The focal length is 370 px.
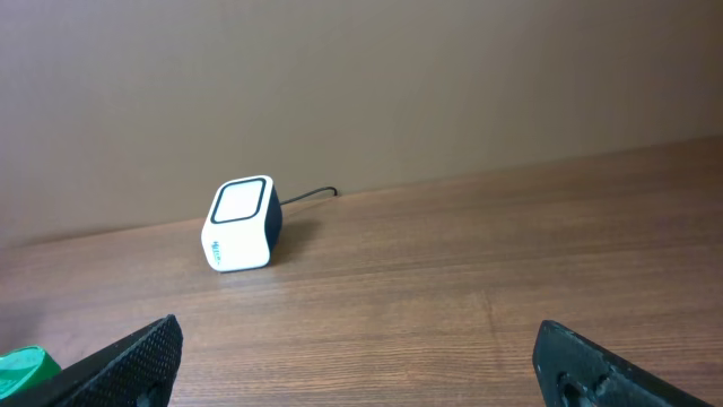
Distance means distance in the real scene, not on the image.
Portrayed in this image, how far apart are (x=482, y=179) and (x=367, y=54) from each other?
262mm

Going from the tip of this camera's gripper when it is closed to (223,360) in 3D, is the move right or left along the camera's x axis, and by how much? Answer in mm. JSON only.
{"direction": "left", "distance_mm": 130}

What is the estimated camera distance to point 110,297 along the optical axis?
50.0cm

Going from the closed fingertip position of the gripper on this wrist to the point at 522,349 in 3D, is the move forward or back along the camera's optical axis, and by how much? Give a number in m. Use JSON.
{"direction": "forward", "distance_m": 0.198}

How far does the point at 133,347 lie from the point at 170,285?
0.478m

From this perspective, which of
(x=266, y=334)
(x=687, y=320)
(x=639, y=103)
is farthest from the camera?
(x=639, y=103)

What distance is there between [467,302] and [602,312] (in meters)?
0.112

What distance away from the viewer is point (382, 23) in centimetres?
51.6

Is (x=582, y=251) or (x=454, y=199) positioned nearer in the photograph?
(x=582, y=251)

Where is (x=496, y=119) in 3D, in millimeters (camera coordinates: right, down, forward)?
(213, -128, 564)

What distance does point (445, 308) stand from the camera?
35.3cm

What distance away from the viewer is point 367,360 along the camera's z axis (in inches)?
12.45

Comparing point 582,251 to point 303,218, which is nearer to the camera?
point 582,251

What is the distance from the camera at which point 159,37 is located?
1.801ft

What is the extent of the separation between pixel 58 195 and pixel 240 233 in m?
0.487

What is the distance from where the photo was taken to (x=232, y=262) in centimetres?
48.3

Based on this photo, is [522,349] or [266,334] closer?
[522,349]

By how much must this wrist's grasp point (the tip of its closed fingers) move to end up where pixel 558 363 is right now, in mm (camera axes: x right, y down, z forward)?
(46, 2, -11)

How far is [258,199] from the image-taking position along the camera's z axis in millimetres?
503

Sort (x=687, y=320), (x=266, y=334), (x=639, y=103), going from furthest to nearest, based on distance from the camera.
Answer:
(x=639, y=103) → (x=266, y=334) → (x=687, y=320)

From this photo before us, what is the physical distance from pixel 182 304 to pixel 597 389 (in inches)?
18.46

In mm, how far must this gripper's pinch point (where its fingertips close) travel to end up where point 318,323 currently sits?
292

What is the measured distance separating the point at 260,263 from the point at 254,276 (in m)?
0.018

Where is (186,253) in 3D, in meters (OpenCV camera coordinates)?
(-0.267, 0.081, 0.570)

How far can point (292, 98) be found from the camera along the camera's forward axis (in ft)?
1.890

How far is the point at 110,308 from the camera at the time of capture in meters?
0.477

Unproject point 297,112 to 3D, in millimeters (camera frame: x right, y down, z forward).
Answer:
(-97, -143, 585)
